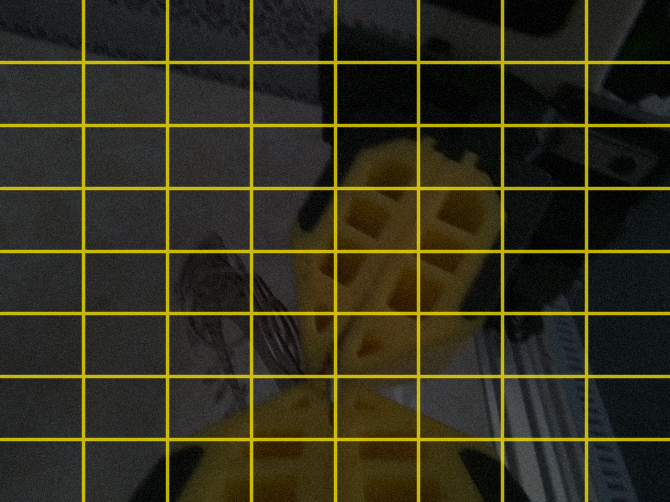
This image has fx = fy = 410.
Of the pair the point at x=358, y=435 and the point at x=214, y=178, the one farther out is the point at x=214, y=178.
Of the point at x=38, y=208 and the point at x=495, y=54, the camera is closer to the point at x=495, y=54.
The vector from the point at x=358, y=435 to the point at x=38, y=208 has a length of 45.2 centimetres.
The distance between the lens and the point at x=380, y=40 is 11.8 centimetres.
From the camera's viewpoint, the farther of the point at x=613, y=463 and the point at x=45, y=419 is the point at x=613, y=463.
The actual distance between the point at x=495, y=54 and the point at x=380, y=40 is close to 3.3 centimetres.
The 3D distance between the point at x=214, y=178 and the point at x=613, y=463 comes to 49.8 centimetres.
